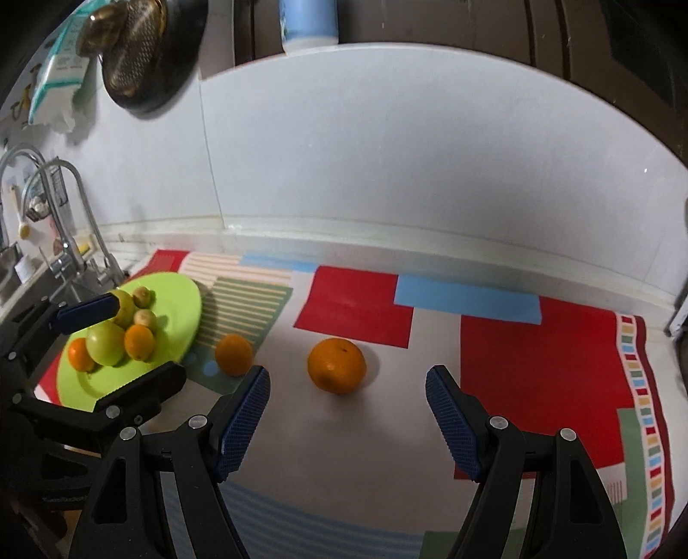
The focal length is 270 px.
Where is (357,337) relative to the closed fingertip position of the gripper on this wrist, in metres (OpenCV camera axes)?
(0.007, -0.001, 0.100)

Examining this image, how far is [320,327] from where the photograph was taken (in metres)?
0.238

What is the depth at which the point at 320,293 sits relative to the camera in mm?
266

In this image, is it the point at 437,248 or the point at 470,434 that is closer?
the point at 470,434

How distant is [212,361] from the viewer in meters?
0.209

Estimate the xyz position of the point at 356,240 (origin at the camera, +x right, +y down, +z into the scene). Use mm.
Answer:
(10, -58, 276)

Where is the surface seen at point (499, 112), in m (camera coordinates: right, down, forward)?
(0.132, -0.160, 0.161)

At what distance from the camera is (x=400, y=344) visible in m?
0.222

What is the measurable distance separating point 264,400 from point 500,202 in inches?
10.01

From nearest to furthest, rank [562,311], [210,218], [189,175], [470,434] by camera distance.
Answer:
[470,434]
[562,311]
[189,175]
[210,218]

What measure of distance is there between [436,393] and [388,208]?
0.661 feet

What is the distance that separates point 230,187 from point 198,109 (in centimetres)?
11.5

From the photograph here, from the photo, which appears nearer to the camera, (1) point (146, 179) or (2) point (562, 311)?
(2) point (562, 311)

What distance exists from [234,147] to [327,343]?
0.241 m

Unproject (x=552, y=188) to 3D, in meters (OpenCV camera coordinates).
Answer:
(0.199, -0.104, 0.185)

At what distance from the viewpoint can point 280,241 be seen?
29.7 cm

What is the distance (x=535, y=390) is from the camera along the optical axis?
16.9 cm

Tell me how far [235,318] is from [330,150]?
19.1cm

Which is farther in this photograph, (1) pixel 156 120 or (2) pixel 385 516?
(1) pixel 156 120

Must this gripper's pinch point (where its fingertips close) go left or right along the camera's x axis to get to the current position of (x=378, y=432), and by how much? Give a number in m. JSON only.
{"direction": "right", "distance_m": 0.020}

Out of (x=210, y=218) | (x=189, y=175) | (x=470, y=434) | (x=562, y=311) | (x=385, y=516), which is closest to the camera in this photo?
(x=470, y=434)

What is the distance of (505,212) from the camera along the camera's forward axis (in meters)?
0.219

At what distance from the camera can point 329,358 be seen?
0.573 feet

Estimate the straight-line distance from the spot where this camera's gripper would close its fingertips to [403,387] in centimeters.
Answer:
8.0

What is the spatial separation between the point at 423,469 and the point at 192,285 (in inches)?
11.19

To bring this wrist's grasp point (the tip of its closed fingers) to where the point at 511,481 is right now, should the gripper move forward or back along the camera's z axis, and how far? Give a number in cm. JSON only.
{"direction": "back", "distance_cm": 8.4}

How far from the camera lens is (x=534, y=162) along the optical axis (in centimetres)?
17.7
